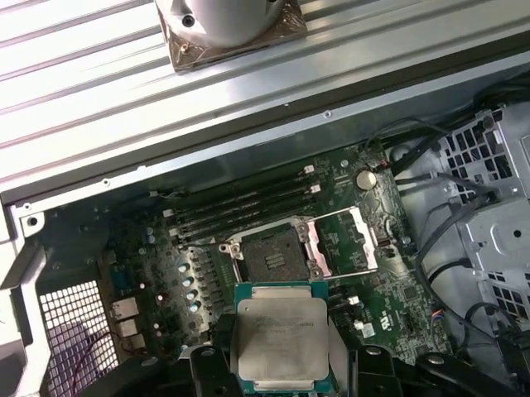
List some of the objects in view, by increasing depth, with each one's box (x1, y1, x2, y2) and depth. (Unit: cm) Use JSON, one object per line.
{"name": "black cable", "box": [438, 173, 497, 195], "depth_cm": 29.6}
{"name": "black cable", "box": [456, 302, 521, 356], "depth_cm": 31.6}
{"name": "black cable", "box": [364, 117, 416, 150], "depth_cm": 32.9}
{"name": "black cable", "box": [428, 258, 472, 284], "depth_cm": 33.6}
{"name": "green motherboard", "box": [108, 144, 450, 363], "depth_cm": 33.9}
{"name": "black cable", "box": [395, 174, 433, 185], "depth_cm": 35.4}

